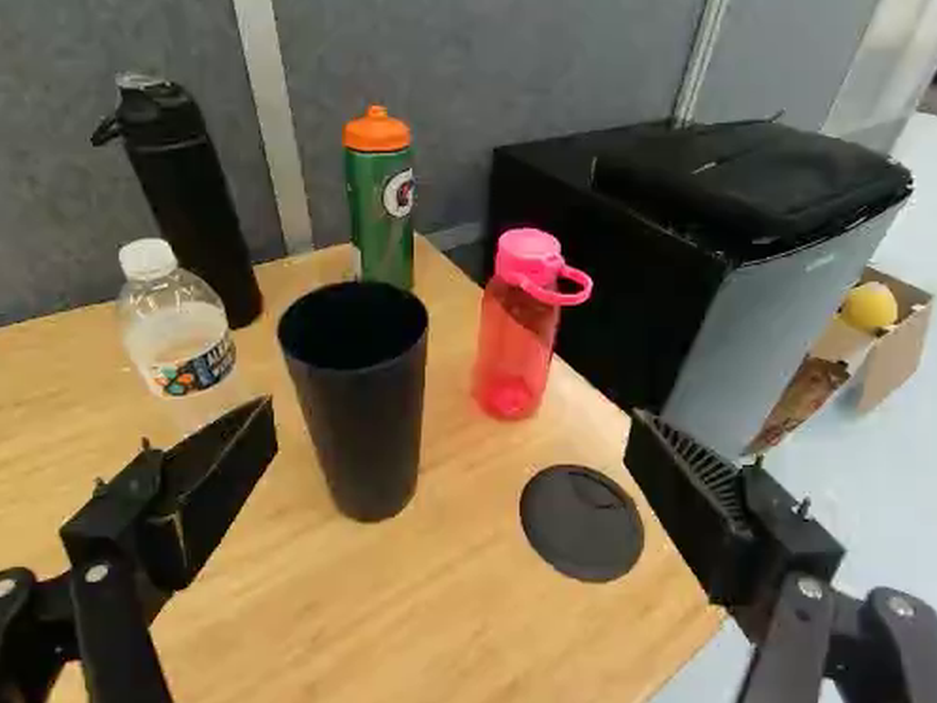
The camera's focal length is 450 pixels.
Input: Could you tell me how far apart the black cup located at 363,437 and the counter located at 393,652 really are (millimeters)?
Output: 138 mm
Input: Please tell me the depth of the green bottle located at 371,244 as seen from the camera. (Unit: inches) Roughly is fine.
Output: 20 in
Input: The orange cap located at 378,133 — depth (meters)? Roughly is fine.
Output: 0.45 m
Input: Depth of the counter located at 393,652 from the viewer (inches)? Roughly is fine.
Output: 11 in
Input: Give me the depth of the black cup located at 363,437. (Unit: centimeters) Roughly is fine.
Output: 27 cm
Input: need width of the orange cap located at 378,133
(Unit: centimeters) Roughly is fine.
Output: 7 cm
